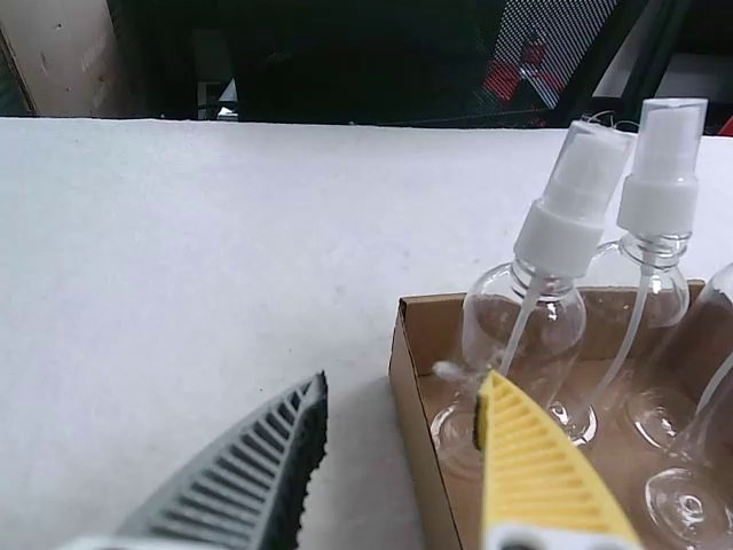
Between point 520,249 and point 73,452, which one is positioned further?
point 73,452

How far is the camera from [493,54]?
1.921 feet

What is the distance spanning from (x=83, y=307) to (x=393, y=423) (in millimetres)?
183

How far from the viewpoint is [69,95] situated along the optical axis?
3.292 ft

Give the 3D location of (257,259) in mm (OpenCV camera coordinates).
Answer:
(-70, -10, 326)

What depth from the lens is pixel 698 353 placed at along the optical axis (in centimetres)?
25.1

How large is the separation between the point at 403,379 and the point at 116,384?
5.61 inches

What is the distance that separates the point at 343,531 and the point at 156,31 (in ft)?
4.875

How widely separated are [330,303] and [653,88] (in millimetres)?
2063

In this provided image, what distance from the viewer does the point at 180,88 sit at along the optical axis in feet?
4.862

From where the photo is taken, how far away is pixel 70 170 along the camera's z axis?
38.2 centimetres

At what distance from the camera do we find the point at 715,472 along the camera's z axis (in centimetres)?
23.1

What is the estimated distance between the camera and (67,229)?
0.334 meters

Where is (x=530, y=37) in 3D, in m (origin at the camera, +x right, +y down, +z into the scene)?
(0.180, -0.262, 0.572)

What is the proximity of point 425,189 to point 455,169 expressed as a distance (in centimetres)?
4.1

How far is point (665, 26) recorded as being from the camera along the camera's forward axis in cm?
176.0

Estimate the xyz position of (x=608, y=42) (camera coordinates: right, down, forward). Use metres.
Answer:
(0.265, -0.255, 0.568)

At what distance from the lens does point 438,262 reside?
33.1 cm

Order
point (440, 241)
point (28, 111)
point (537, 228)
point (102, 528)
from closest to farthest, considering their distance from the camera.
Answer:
1. point (537, 228)
2. point (102, 528)
3. point (440, 241)
4. point (28, 111)

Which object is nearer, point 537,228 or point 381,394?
point 537,228

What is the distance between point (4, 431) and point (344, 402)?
155 millimetres

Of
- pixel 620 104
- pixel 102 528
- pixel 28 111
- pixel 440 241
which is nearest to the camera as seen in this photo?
pixel 102 528

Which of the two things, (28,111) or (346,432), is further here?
(28,111)
